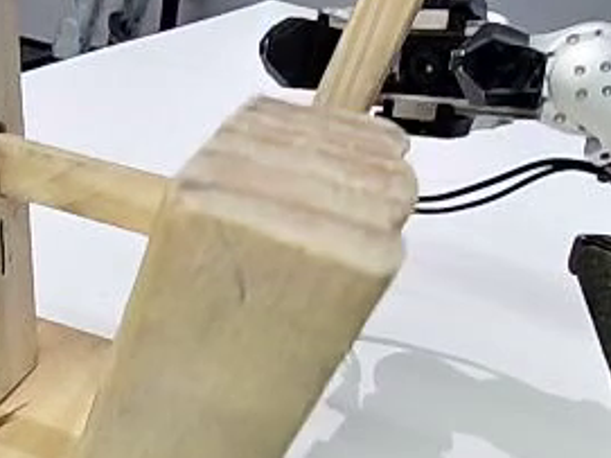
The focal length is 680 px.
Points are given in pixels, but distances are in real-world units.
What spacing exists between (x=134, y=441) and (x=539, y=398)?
1.179ft

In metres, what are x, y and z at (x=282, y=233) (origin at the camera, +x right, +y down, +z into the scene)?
(-0.004, 0.001, 0.103)

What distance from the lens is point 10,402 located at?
1.015 ft

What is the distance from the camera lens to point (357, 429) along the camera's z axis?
0.38 meters

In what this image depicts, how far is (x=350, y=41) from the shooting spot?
0.23 metres

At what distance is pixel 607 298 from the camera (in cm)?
9.2

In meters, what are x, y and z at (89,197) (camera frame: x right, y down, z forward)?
(-0.083, -0.012, 0.256)

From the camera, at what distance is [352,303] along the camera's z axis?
0.11 m

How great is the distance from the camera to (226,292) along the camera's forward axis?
108 mm

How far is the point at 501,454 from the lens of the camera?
0.39 metres

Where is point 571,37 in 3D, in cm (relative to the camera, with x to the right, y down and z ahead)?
(13.2, -9.6, 34.7)

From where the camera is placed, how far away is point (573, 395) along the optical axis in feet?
1.45

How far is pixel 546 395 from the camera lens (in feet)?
1.44
